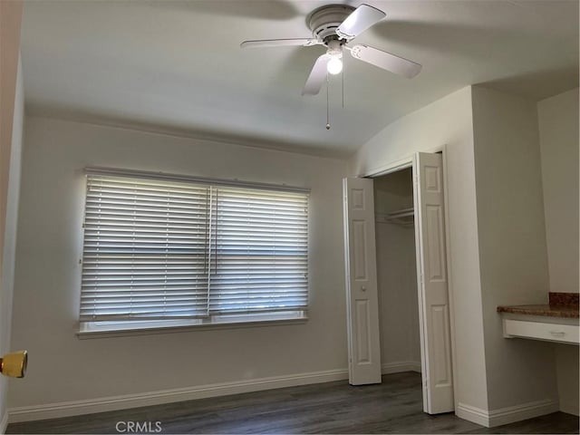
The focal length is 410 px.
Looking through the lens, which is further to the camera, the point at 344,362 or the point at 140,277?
the point at 344,362

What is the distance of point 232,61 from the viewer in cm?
291

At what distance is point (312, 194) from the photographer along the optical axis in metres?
4.71

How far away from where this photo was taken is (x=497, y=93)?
139 inches

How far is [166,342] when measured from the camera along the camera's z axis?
3.80 metres

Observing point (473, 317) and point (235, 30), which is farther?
point (473, 317)

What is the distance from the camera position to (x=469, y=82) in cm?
336

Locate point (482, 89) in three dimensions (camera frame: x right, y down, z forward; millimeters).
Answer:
(1607, -1070, 3445)

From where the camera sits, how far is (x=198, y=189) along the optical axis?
4.11 metres

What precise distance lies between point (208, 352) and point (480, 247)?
261 centimetres

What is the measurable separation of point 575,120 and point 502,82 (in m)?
0.73

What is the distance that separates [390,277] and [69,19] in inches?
158

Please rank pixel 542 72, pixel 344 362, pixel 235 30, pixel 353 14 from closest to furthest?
pixel 353 14, pixel 235 30, pixel 542 72, pixel 344 362

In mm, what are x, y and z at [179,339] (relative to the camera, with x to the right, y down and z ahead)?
(-1030, 1140, 3861)

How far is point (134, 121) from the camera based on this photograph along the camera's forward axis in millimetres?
3764

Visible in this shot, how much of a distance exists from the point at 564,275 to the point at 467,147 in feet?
4.43

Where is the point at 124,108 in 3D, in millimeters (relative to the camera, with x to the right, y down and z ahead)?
(-1408, -930, 3516)

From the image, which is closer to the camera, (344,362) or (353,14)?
(353,14)

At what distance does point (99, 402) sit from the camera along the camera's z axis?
349 centimetres

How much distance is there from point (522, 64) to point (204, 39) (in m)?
2.32

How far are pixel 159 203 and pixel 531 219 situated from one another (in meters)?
3.33

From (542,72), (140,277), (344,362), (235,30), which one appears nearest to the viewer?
(235,30)

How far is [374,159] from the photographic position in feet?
14.6
